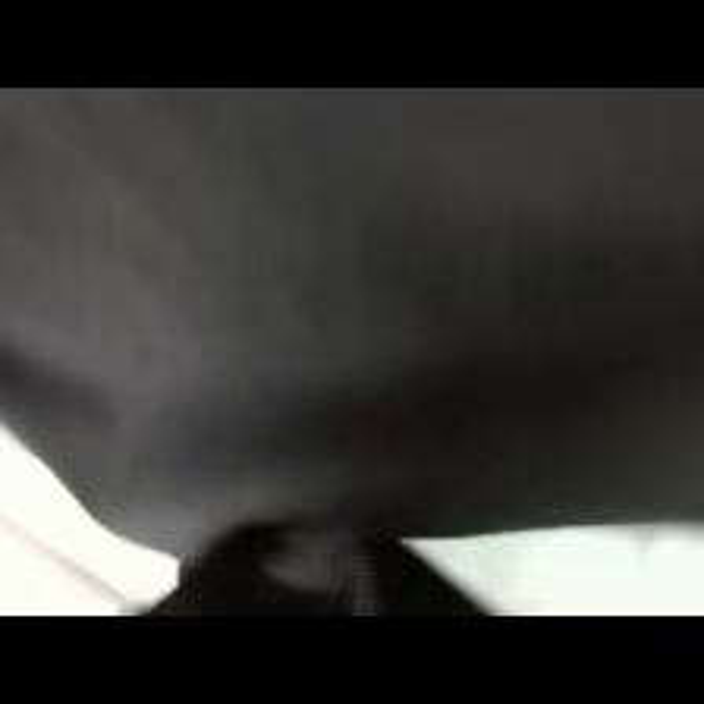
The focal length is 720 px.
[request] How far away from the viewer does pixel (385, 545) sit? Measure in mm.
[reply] 165mm or so.
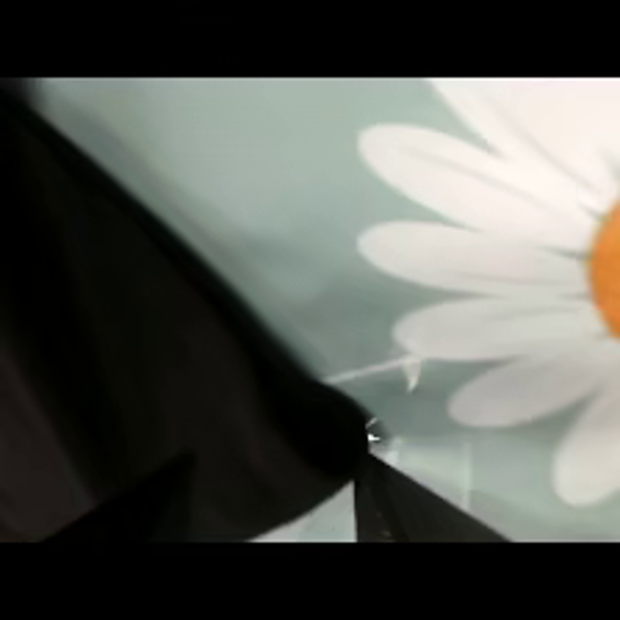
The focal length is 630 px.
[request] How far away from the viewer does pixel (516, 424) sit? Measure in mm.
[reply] 157mm or so.
